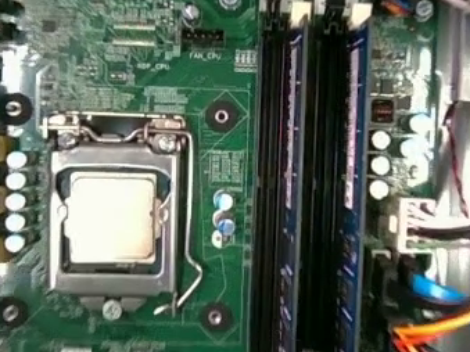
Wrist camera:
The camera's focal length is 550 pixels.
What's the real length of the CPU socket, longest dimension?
6.6 centimetres
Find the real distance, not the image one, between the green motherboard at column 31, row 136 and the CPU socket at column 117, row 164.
3.4 centimetres
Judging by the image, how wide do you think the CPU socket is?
4.6 centimetres
